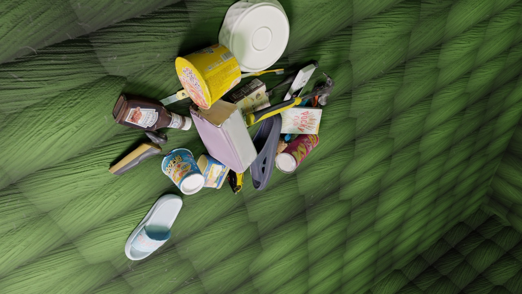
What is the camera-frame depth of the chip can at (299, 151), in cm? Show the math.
Edges: (315, 134), (282, 172)
Real span across the line of sight ≈ 16.3 cm
Apparent span = √((315 - 282)² + (172 - 134)²) = 50 px
Focal length ≈ 370 px
Distance from the camera = focal length · real span / apparent span = 370 · 16.3 / 50 = 120.6 cm
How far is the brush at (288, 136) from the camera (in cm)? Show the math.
Edges: (308, 100), (275, 156)
Real span across the line of sight ≈ 21.4 cm
Apparent span = √((308 - 275)² + (156 - 100)²) = 65 px
Distance from the camera = focal length · real span / apparent span = 370 · 21.4 / 65 = 121.8 cm
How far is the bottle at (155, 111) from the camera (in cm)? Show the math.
Edges: (113, 107), (191, 124)
Real span across the line of sight ≈ 19.8 cm
Apparent span = √((191 - 113)² + (124 - 107)²) = 80 px
Distance from the camera = focal length · real span / apparent span = 370 · 19.8 / 80 = 91.6 cm
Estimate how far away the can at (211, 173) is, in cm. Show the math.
Edges: (196, 161), (226, 176)
Real span across the line of sight ≈ 10.0 cm
Apparent span = √((226 - 196)² + (176 - 161)²) = 34 px
Distance from the camera = focal length · real span / apparent span = 370 · 10.0 / 34 = 108.8 cm
